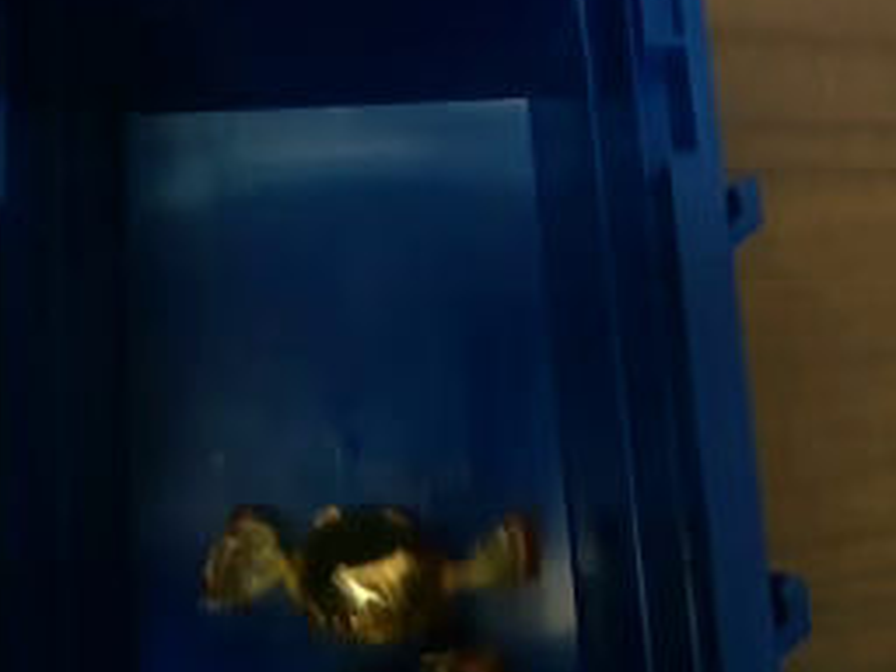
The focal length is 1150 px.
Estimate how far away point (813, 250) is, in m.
0.240
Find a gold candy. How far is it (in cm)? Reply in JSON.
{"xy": [372, 579], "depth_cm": 19.7}
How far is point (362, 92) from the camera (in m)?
0.223
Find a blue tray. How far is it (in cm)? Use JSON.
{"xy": [260, 229], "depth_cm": 22.2}
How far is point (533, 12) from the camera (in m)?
0.197
